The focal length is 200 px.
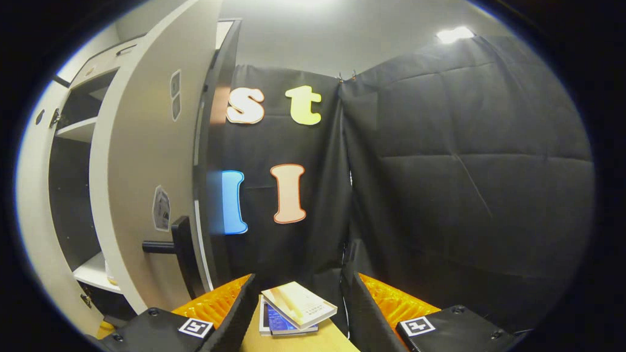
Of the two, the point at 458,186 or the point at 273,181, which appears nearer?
the point at 458,186

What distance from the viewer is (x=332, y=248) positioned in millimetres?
914

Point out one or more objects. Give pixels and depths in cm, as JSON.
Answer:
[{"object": "black cloth wall", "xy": [461, 186], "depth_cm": 45.7}]

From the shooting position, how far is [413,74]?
1.998 ft

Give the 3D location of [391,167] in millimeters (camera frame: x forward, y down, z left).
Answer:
(696, -41, -301)

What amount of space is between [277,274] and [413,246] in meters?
0.615

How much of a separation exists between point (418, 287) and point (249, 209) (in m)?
0.774

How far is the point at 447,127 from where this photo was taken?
19.59 inches

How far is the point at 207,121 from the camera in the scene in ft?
0.920

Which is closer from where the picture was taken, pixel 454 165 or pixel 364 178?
pixel 454 165

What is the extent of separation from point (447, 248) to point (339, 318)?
2.636 feet

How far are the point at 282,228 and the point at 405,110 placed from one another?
0.755 meters

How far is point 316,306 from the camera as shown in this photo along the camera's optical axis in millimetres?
528

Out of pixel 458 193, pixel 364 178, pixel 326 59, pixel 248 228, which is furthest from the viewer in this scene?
pixel 326 59

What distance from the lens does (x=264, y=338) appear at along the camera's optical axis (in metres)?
0.415

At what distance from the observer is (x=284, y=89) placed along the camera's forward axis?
3.084 feet

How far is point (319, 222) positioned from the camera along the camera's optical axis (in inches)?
36.33

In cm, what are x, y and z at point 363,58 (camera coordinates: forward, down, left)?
(111.0, -96.3, -36.6)
